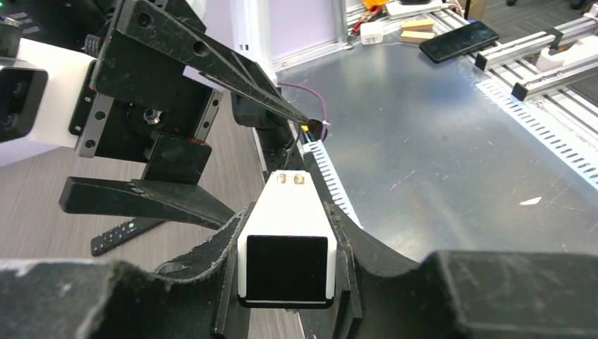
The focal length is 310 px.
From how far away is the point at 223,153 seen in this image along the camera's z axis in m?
0.65

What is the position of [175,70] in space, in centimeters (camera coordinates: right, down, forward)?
(-8.3, -6.7, 20.4)

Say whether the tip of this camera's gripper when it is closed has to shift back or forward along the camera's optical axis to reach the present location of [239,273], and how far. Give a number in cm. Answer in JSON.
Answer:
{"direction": "back", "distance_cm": 6.0}

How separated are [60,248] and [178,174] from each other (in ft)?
1.68

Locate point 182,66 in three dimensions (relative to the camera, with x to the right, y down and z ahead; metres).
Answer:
(-0.079, -0.071, 0.207)

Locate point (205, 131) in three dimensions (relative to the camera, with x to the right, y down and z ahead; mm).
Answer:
(-78, -32, 253)

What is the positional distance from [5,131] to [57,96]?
32 millimetres

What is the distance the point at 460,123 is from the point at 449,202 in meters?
0.18

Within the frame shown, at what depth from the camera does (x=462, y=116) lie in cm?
57.6

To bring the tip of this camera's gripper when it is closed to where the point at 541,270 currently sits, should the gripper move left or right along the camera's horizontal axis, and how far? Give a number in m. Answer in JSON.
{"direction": "right", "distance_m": 0.030}

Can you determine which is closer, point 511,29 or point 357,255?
point 357,255

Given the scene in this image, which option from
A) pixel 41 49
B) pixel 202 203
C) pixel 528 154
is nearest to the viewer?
pixel 41 49

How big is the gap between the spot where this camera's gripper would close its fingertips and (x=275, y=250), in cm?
6.0

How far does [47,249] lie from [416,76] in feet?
2.74

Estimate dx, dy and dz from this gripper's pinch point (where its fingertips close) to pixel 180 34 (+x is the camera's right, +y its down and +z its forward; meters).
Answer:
(-0.066, -0.098, 0.029)

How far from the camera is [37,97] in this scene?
0.552ft

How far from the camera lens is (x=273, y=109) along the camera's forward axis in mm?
198

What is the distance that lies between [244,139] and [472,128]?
449mm

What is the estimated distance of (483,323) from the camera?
1.18 inches

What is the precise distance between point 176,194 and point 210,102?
0.252ft

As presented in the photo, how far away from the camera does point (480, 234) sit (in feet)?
1.43

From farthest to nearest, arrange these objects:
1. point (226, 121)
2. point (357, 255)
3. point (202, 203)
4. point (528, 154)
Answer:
point (226, 121)
point (528, 154)
point (202, 203)
point (357, 255)

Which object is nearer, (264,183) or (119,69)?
(119,69)

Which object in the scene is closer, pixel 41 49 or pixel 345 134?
pixel 41 49

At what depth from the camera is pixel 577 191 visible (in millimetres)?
448

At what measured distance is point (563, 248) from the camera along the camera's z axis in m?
0.40

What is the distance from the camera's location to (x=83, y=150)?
19.2cm
